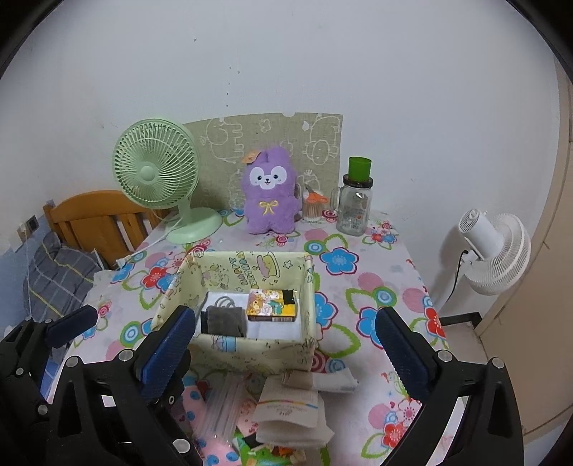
With only rightward moves allowed in the camera's view, which of the purple plush toy or the green fan should be moved to close the gap between them? -> The green fan
If the purple plush toy got shoved away from the green fan, would it move to the right from the camera's view? -> Yes
